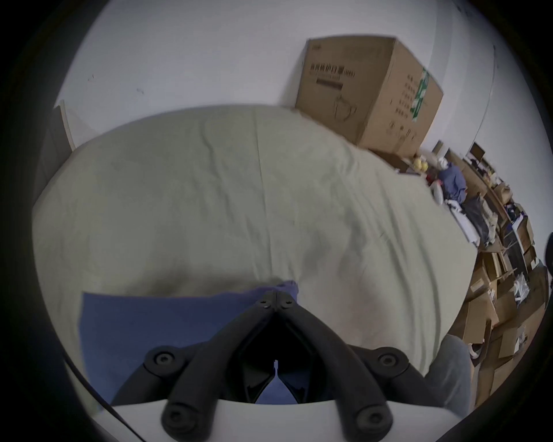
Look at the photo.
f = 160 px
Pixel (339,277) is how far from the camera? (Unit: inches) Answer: approx. 7.4 inches
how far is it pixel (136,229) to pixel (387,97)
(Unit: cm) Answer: approx. 78.3 centimeters
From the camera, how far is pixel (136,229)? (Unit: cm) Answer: approx. 18.1 centimeters
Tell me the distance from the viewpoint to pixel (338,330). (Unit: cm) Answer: approx. 14.6 centimeters
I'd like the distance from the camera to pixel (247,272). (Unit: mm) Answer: approx. 176 millimeters
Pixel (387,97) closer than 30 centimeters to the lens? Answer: nope
